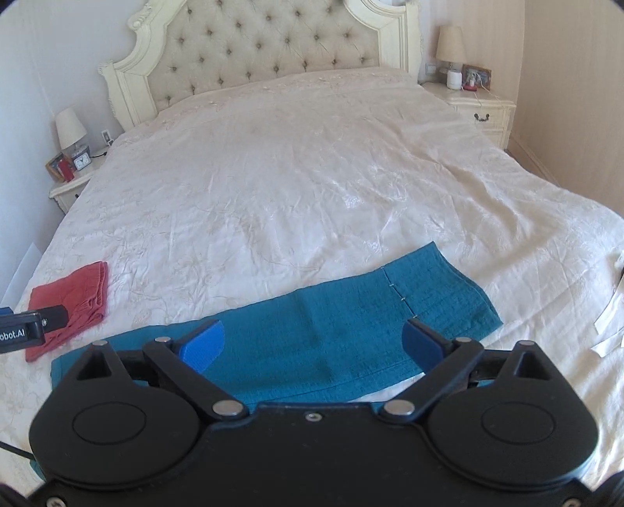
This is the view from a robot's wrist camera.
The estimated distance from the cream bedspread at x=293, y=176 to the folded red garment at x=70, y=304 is 68.1 cm.
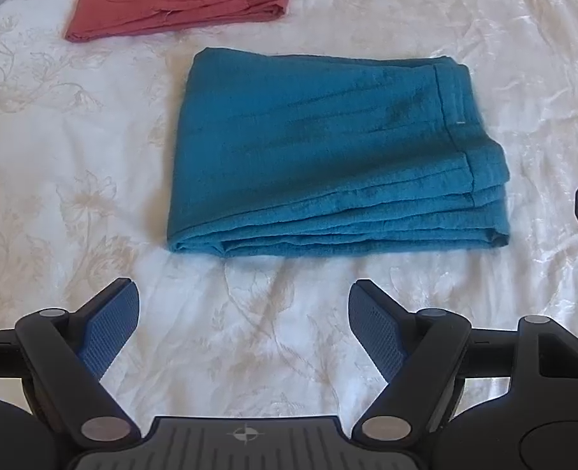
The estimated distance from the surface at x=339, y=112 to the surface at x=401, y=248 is 14.9 cm.
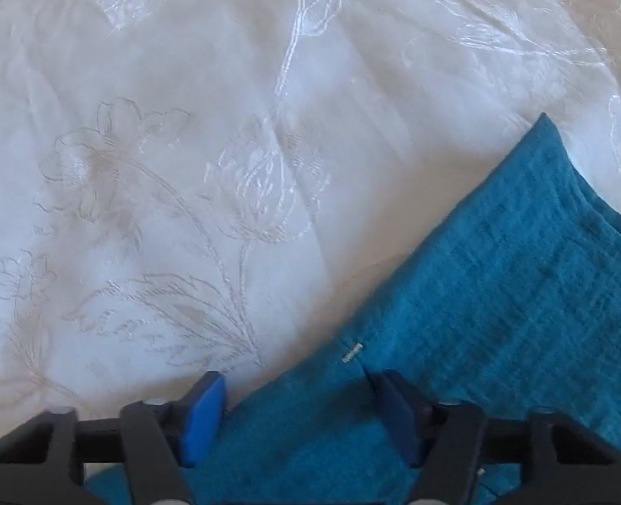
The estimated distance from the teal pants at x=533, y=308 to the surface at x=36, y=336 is 18.0 cm.
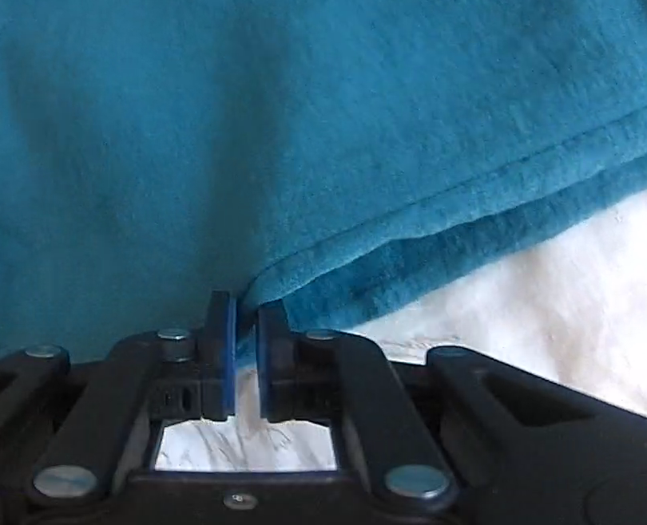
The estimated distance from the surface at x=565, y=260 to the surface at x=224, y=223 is 11.0 cm.
